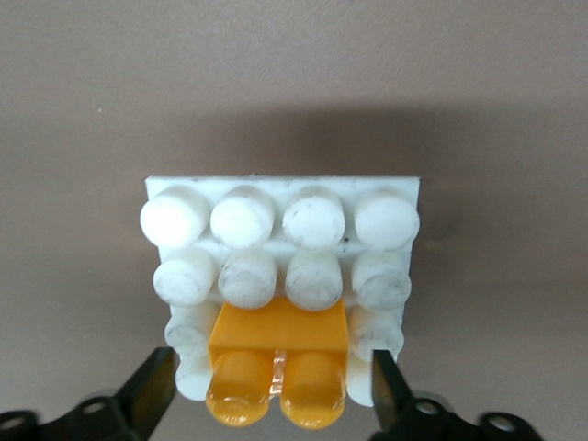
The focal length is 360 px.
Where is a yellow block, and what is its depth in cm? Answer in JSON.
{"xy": [278, 342], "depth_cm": 15.4}
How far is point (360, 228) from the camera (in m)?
0.15
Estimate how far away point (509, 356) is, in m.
0.21
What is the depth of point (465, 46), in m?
0.14
